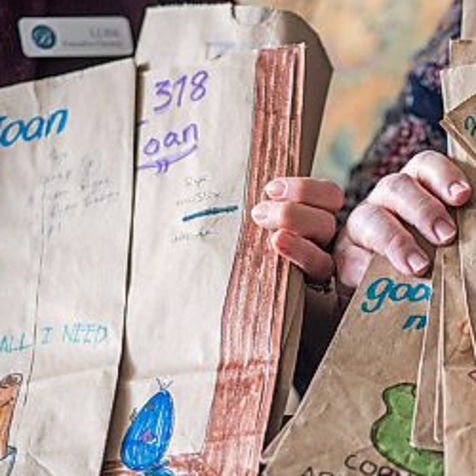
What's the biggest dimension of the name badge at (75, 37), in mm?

I make the name badge at (75, 37) about 72mm.

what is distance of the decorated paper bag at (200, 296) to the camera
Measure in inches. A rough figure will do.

About 45in.

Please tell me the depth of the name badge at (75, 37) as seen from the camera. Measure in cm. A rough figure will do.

Roughly 131cm.

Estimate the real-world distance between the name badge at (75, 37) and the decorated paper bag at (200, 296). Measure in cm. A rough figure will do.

The distance is about 26cm.

